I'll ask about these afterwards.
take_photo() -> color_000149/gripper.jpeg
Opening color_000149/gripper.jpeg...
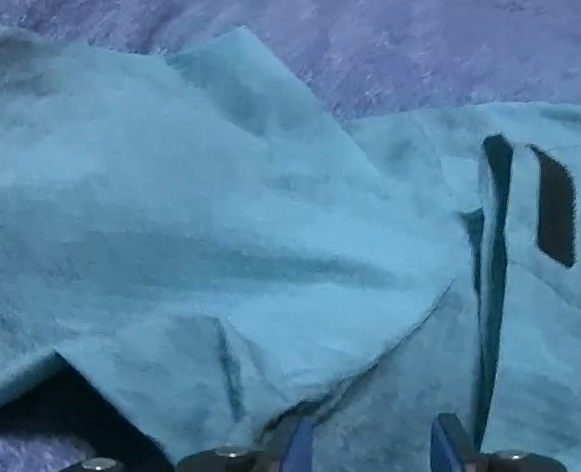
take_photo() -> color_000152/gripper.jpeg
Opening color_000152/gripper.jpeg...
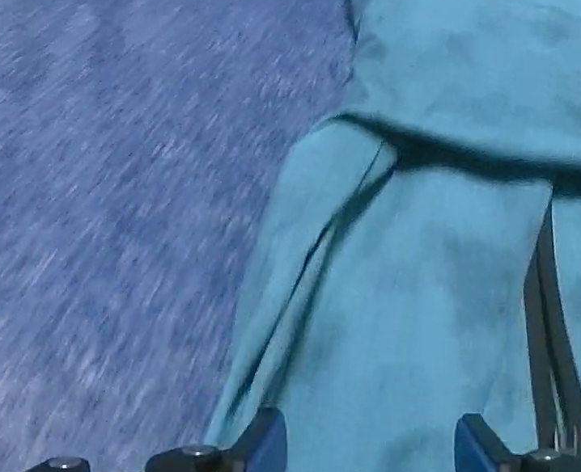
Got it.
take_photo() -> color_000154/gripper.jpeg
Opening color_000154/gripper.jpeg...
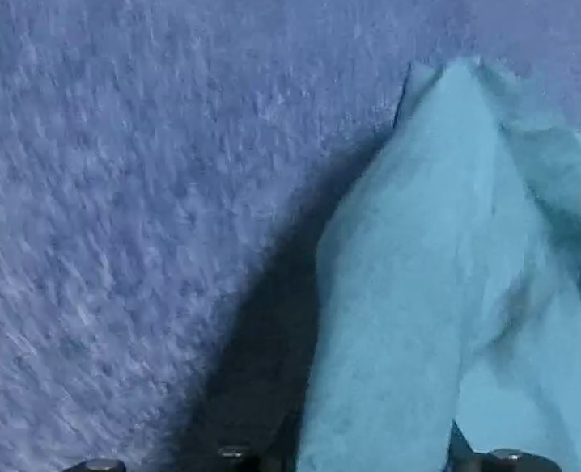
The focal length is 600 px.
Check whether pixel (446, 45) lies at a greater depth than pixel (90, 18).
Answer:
Yes.
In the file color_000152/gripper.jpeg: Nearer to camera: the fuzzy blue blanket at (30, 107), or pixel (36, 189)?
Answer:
Should be pixel (36, 189).
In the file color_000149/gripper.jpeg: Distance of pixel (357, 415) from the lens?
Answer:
19.8 centimeters, roughly.
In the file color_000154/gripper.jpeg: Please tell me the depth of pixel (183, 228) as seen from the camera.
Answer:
About 23.0 centimeters from the camera.
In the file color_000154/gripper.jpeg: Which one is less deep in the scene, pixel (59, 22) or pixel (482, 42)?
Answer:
It's pixel (59, 22).
